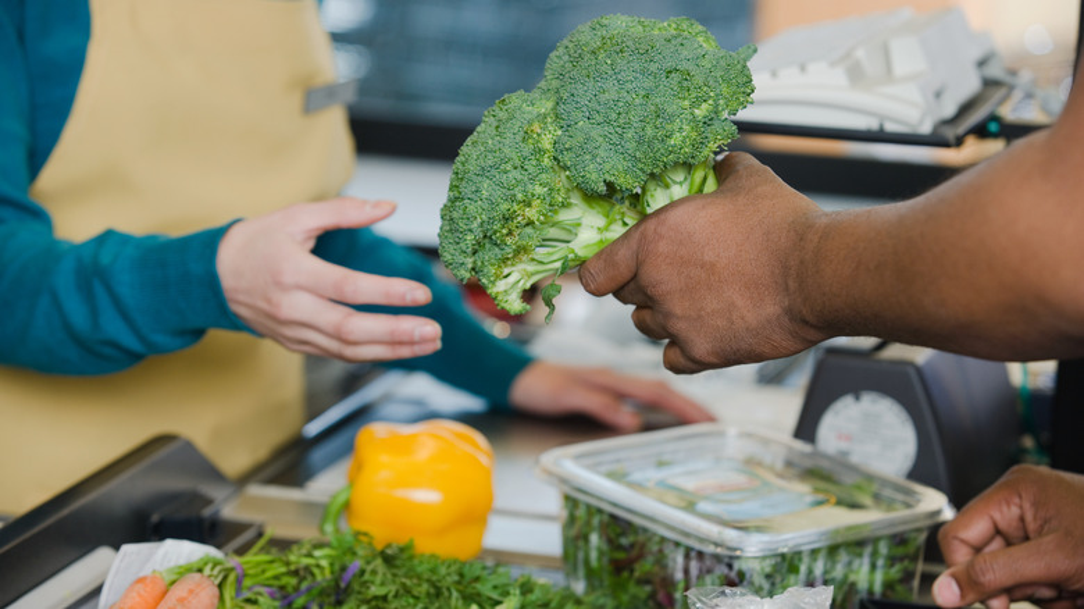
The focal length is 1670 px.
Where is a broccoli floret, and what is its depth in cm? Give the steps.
Position in the image: (589, 152)
Edges: (450, 269), (751, 46)
Size in pixels = √((751 − 450)² + (269 − 46)²) = 375 px
Actual size ≈ 18.3 cm
Distance = focal length × actual size ÷ size in pixels = 1670 × 18.3 ÷ 375 = 81.5 cm
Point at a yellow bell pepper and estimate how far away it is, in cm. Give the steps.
Position in the image: (423, 485)
Edges: (350, 465), (491, 506)
Size in pixels = √((491 − 350)² + (506 − 465)²) = 147 px
Actual size ≈ 8.9 cm
Distance = focal length × actual size ÷ size in pixels = 1670 × 8.9 ÷ 147 = 101.1 cm
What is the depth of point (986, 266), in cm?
71.0
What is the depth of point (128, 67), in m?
1.126
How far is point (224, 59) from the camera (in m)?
1.205
